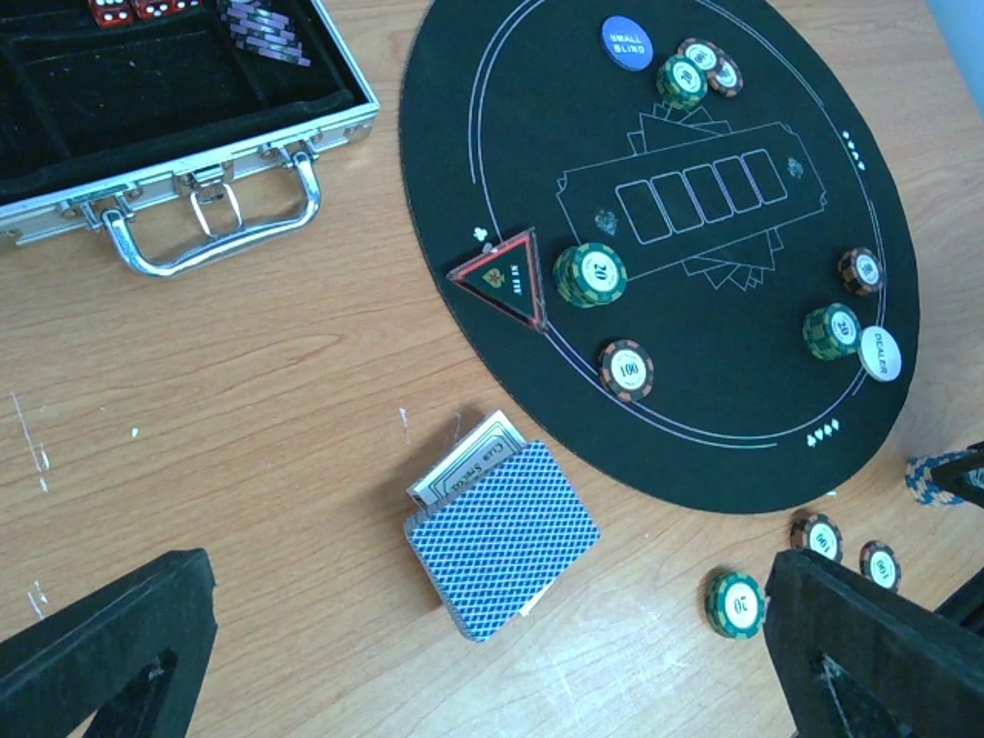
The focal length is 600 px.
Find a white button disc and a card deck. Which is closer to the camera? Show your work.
White button disc: pixel (880, 351), depth ≈ 49.4 cm
Card deck: pixel (503, 538), depth ≈ 29.6 cm
Depths: 29.6 < 49.4
Closer to the camera: card deck
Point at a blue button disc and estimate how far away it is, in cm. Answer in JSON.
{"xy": [626, 43], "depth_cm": 46.5}
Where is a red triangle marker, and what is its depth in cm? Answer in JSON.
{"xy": [500, 277], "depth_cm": 36.7}
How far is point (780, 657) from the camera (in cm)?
9.1
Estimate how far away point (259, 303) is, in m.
0.314
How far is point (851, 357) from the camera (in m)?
0.484
